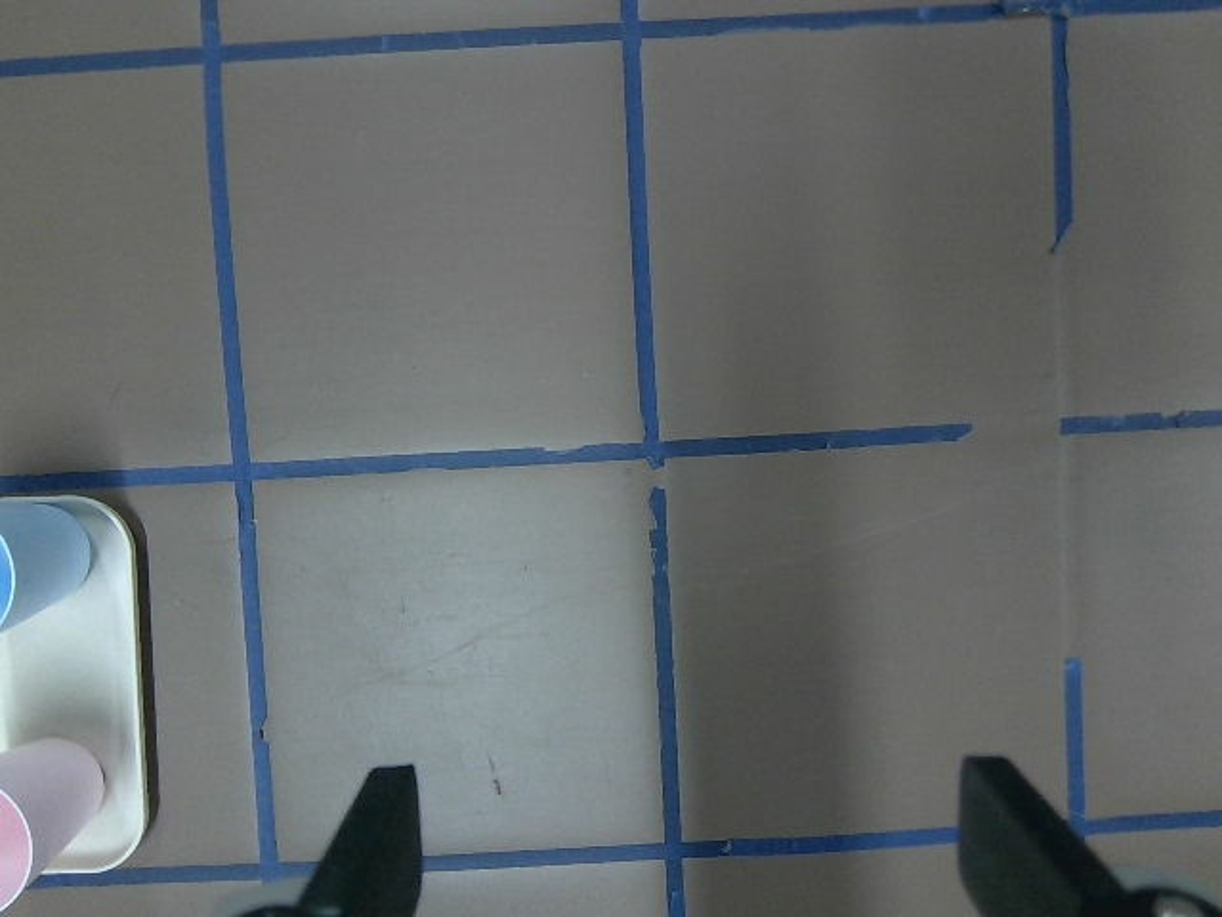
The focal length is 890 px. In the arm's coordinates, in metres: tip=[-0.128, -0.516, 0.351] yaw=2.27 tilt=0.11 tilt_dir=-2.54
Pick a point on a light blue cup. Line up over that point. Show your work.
Light blue cup: pixel (44, 543)
Where the gripper would land: (637, 556)
Gap right in the image ≈ -0.315 m
Gap up in the image ≈ 0.018 m
Image right, in the arm's axes = (cos(yaw), sin(yaw)) = (cos(2.27), sin(2.27)) = (-0.644, 0.765)
Image up, in the arm's axes = (-sin(yaw), cos(yaw)) = (-0.765, -0.644)
Move = gap right × image right + gap up × image up = -0.315 × (-0.644, 0.765) + 0.018 × (-0.765, -0.644) = (0.189, -0.253) m
Goal = tip + move = (-0.128, -0.516) + (0.189, -0.253) = (0.061, -0.769) m
Distance to move = √(0.189² + (-0.253)²) = 0.316 m
Lined up before the move (within 0.02 m)? 0.316 ≥ 0.02, so no
